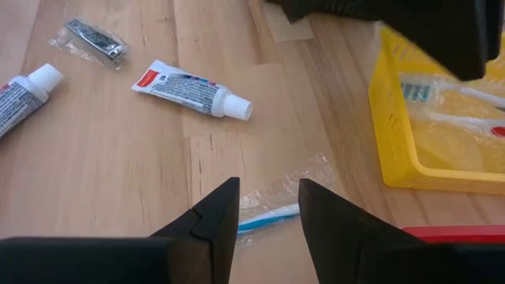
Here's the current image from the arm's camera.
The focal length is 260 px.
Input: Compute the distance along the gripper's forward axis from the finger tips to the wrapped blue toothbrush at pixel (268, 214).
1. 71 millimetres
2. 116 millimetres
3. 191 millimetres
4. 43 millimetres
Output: 4. 43 millimetres
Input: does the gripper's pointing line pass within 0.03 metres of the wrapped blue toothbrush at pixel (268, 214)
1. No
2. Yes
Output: 1. No
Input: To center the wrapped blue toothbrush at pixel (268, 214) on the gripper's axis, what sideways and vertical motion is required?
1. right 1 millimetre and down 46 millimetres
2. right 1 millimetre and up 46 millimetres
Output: 1. right 1 millimetre and down 46 millimetres
